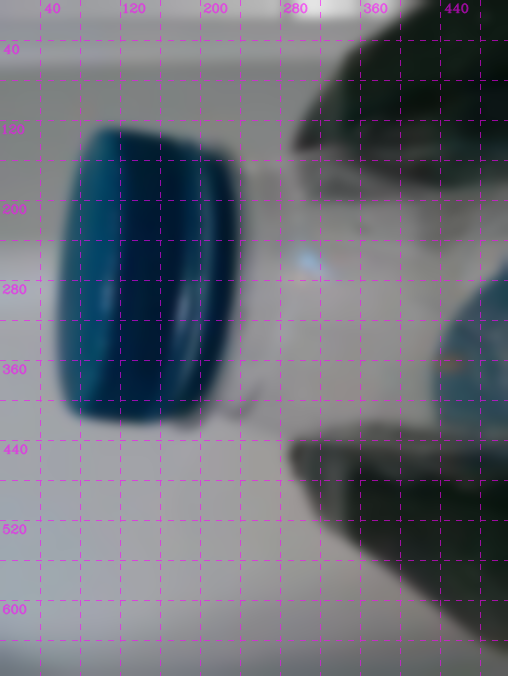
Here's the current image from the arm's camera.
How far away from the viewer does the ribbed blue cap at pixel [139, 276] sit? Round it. Looks like 7 centimeters.
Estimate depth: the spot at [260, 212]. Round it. That's 8 centimeters.
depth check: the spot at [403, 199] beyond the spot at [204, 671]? no
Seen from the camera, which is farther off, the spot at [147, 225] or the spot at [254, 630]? It would be the spot at [254, 630].
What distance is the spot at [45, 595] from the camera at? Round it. Roughly 15 centimeters from the viewpoint.
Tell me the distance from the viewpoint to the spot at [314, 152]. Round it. That's 8 centimeters.
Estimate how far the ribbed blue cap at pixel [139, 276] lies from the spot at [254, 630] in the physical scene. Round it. 10 centimeters or so.
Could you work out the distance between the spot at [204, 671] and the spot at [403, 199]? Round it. The distance is about 11 centimeters.
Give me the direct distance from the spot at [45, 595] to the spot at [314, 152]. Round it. Roughly 11 centimeters in a straight line.
